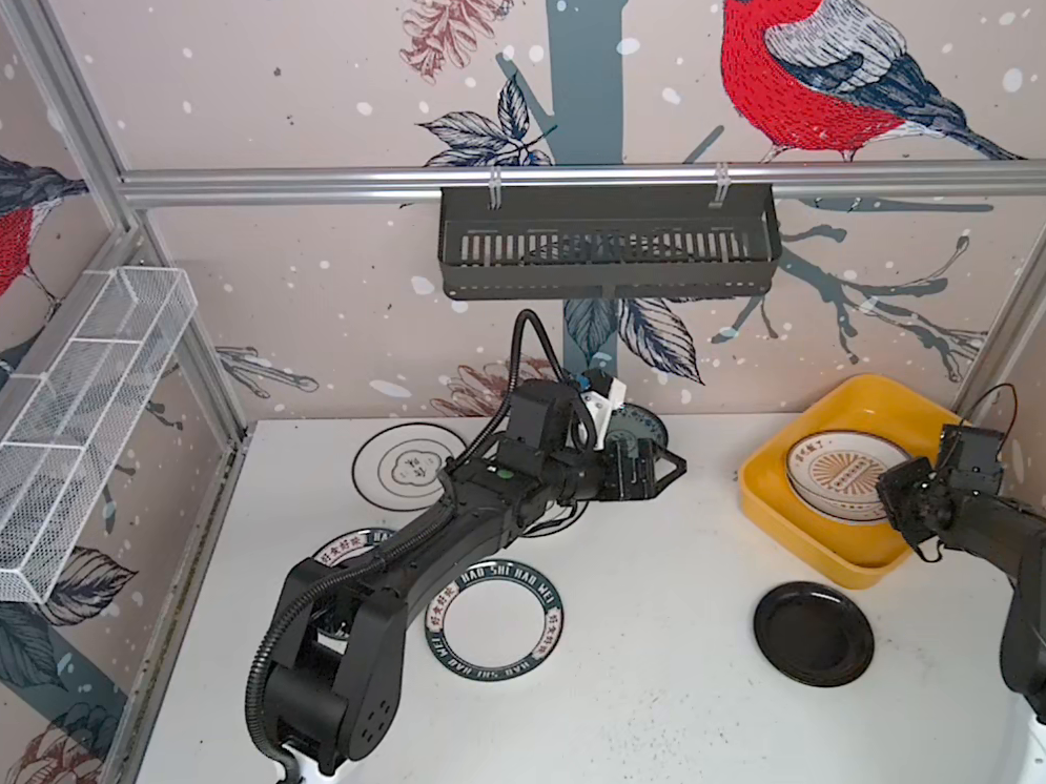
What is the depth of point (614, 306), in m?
1.121
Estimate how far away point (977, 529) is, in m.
0.753
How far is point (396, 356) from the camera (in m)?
1.175
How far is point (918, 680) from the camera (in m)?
0.942
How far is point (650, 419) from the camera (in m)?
1.224
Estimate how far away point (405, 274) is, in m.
1.068
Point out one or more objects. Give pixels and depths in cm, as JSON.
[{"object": "black hanging wire basket", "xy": [553, 243], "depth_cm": 107.8}, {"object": "black round plate", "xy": [807, 630], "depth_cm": 96.8}]
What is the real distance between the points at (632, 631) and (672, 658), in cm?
6.1
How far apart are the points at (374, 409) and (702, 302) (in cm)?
54.3
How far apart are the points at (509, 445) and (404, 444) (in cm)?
48.5
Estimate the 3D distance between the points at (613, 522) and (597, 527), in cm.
2.5
